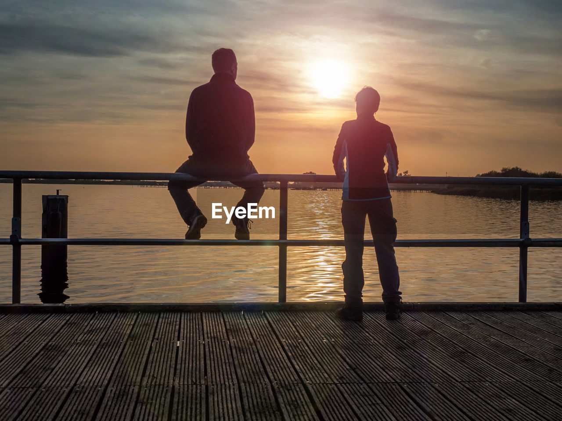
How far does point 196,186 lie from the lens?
4645 mm

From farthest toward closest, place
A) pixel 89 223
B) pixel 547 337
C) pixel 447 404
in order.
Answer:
pixel 89 223, pixel 547 337, pixel 447 404

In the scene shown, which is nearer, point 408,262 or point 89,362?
point 89,362

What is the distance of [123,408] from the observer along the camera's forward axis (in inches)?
97.3

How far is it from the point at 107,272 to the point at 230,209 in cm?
1452

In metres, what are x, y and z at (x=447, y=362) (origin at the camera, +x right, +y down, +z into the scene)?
(0.92, 0.84, 3.20)

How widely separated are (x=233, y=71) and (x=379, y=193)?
4.90ft

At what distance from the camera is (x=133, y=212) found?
48250mm

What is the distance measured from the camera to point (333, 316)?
14.3 ft

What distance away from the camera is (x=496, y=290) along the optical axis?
1606 centimetres

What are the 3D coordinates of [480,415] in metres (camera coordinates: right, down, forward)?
(0.85, 0.87, 2.46)

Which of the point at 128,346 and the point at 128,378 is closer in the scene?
the point at 128,378

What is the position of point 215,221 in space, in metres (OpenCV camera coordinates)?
(-0.57, 0.09, 5.04)

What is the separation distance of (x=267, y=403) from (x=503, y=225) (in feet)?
118

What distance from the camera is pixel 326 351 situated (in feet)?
11.1

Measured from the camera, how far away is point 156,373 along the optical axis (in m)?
2.95

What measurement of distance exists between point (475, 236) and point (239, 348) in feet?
94.8

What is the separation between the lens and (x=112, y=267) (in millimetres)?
19125

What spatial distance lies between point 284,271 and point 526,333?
1.85 metres

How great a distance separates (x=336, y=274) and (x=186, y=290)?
16.6ft

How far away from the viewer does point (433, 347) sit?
11.6 feet

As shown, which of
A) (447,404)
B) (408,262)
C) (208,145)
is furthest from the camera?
(408,262)

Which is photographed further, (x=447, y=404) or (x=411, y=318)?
(x=411, y=318)
